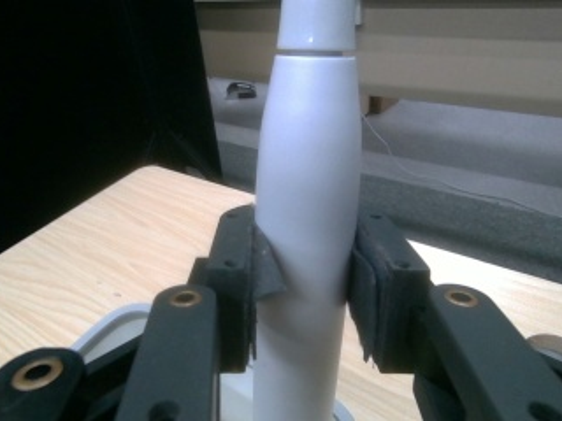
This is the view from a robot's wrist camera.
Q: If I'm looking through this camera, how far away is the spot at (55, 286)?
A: 0.39 metres.
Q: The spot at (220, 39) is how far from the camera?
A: 1.64 metres.
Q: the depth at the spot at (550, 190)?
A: 1.40 metres.
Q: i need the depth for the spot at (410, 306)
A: 0.08 metres.
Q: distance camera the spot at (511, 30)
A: 1.14 metres.
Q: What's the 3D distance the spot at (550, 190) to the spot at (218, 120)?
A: 1.53 metres.
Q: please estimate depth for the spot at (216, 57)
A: 1.69 metres.
